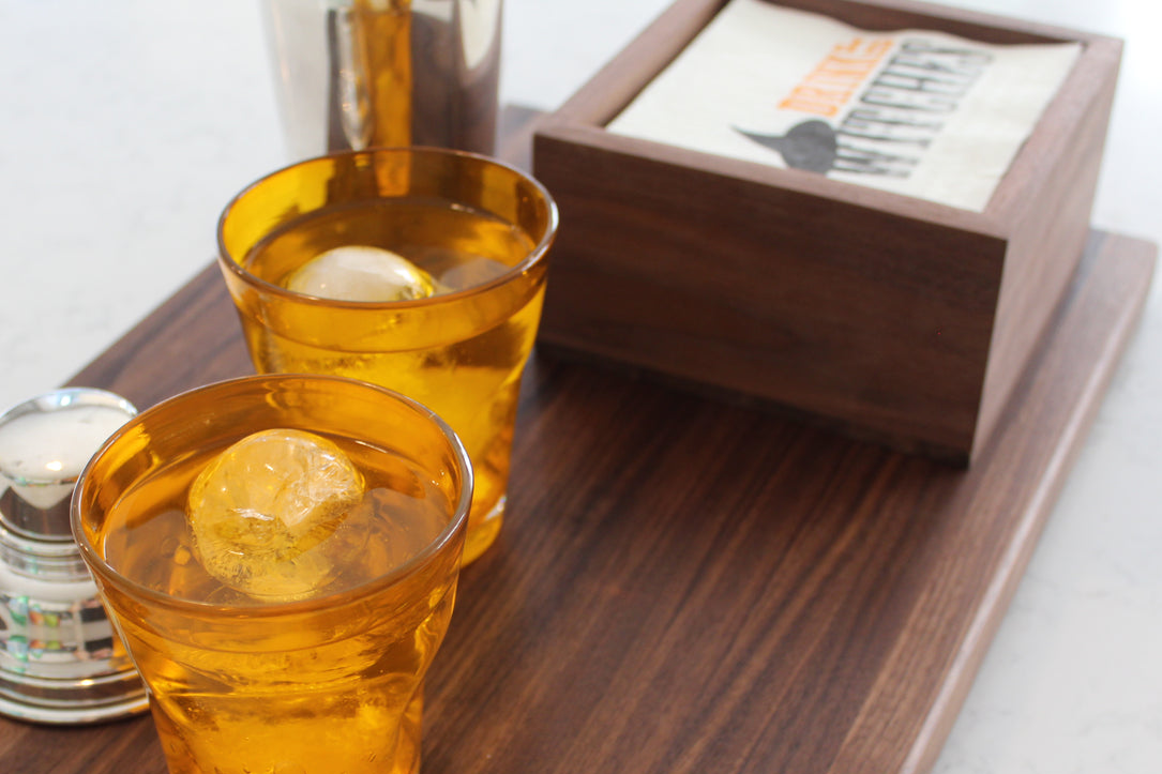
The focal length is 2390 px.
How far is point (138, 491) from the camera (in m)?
0.580
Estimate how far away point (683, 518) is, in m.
0.727
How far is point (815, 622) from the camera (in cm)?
68.5
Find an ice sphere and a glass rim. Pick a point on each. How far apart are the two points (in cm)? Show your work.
Ice sphere: at (275, 514), depth ≈ 56.5 cm
Glass rim: at (291, 604), depth ≈ 52.2 cm
Difference across the image ≈ 2.1 cm
Depth difference = 56.5 − 52.2 = 4.3 cm
Distance = √(difference across the image² + depth difference²) = √(2.1² + 4.3²) = 4.8 cm
